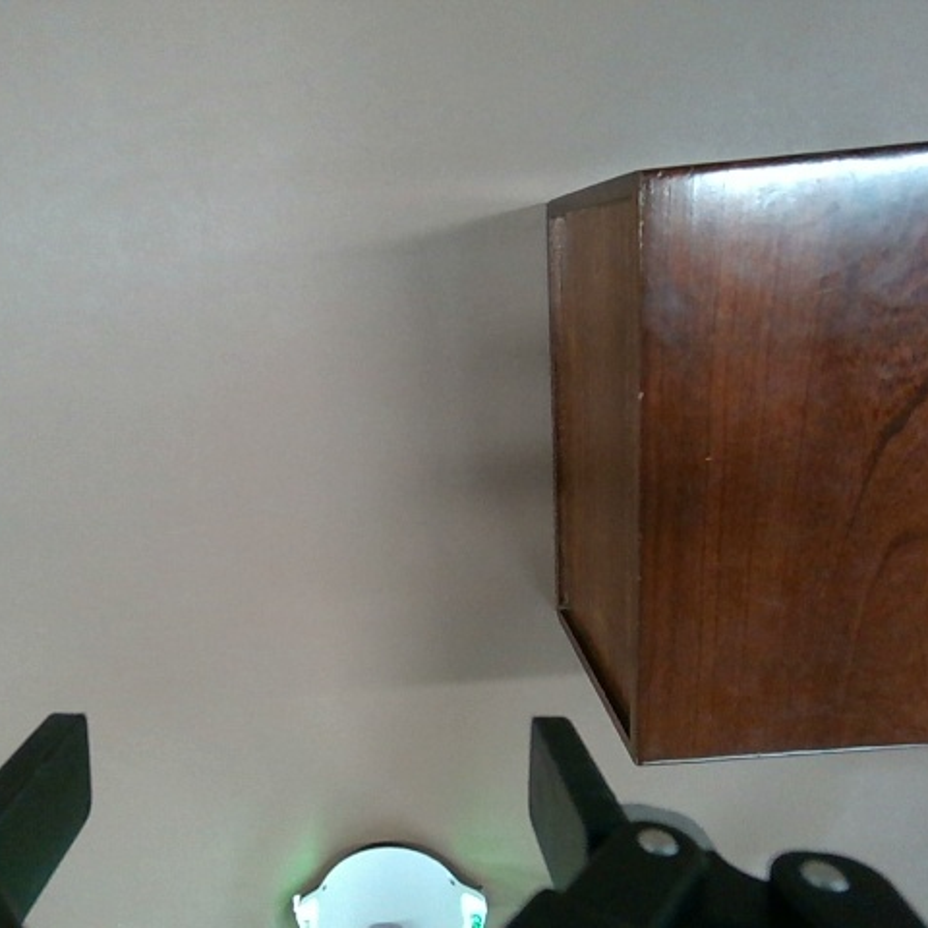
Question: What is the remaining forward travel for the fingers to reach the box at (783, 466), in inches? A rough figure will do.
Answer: 10 in

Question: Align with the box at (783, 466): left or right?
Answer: right

